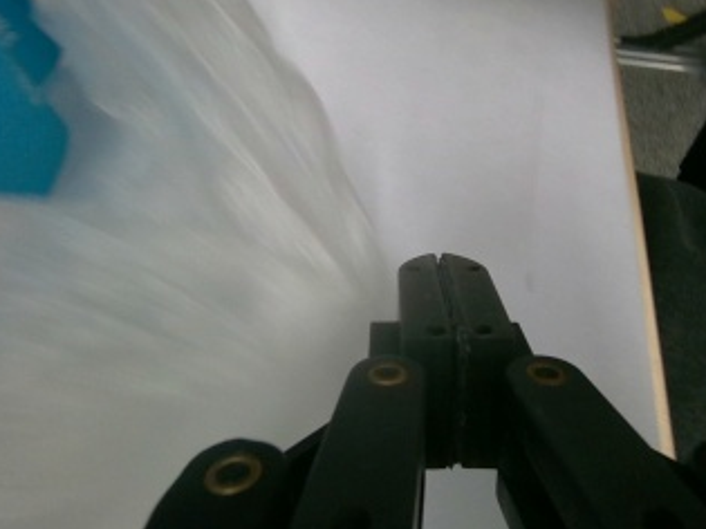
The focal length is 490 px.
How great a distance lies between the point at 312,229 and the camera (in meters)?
0.157

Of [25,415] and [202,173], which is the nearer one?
[25,415]

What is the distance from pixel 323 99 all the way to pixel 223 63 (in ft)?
0.131

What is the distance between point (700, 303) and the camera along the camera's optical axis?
213mm

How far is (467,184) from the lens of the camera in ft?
0.544

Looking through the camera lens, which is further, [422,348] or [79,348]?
[79,348]

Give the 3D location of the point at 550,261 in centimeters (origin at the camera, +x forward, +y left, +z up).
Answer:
(15.4, -6.4, 0.1)

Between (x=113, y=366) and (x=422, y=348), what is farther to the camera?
(x=113, y=366)

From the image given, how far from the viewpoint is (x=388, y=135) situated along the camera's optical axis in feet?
0.571

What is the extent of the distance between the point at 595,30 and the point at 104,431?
9.22 inches

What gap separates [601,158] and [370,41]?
0.330 ft

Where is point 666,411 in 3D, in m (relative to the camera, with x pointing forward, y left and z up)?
(0.135, -0.092, -0.043)

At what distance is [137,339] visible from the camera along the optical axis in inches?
5.54

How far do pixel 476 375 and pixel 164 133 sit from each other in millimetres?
135

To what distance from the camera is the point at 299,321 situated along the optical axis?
0.472 feet

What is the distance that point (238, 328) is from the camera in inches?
5.63

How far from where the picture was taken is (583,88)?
187mm
